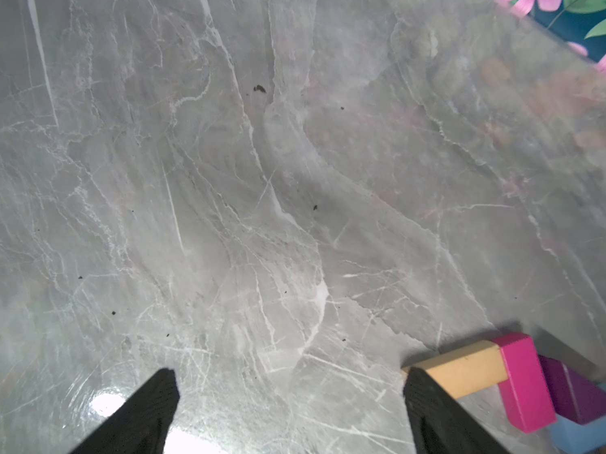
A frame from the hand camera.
Spin the picture a full turn in its own plane. Which side of the light blue block at [577, 438] is the wooden block at [469, 369] on then, right or left?
=> left
Cropping steadily from the left border, which object starts losing pixels first: the light blue block at [577, 438] or the wooden block at [469, 369]?
=> the wooden block
Scanning upward from the bottom edge of the image, which of the wooden block at [469, 369] or the light blue block at [577, 438] do you hit first?
=> the light blue block
If the gripper swept sideways toward the red block at [526, 397], which of its sides, left or right, would the gripper reach first, as seen from the camera?
=> left
To tow the red block at [526, 397] toward the nearer side edge of the picture, do you pull it left?
=> no
